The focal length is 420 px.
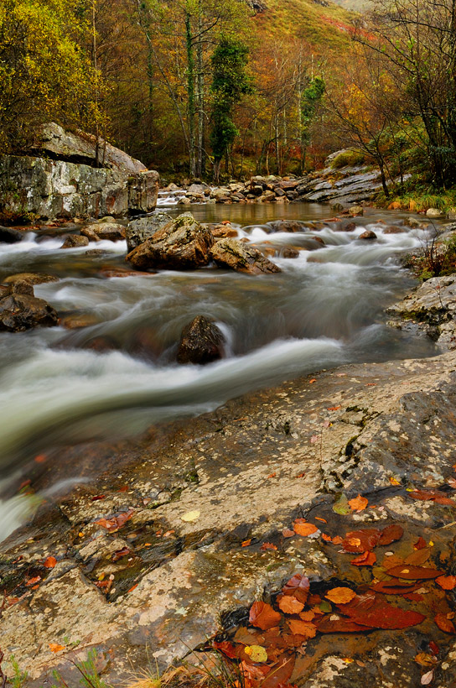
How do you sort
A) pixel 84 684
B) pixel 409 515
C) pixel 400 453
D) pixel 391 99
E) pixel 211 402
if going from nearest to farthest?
pixel 84 684, pixel 409 515, pixel 400 453, pixel 211 402, pixel 391 99

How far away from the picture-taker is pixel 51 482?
3.33 m

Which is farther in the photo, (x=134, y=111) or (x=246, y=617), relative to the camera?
(x=134, y=111)

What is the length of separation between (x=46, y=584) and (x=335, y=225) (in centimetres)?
1374

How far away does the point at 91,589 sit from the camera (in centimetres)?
208

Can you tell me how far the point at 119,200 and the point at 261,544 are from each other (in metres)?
17.4

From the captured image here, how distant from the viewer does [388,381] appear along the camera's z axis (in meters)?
3.78

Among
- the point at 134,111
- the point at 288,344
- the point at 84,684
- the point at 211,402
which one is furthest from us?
the point at 134,111

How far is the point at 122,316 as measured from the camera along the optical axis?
725 cm

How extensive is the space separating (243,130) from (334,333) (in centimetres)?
3366

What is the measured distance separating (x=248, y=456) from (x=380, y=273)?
23.4ft

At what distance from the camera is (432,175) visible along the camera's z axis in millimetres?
14391

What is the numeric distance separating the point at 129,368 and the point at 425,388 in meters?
3.89

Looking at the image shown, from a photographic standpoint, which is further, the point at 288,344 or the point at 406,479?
the point at 288,344

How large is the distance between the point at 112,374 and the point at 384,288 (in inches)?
209

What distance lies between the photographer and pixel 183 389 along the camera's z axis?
505cm

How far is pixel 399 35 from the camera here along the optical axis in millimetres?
12623

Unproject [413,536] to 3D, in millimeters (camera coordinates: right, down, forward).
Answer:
(852, 879, 1956)

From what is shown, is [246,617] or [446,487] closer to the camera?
[246,617]

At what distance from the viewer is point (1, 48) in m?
11.6

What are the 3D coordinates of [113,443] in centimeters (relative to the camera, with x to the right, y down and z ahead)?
(-101, 87, 374)

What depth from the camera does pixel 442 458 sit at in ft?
8.40

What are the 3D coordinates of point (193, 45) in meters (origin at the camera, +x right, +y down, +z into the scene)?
(-2.50, -21.50, 29.28)
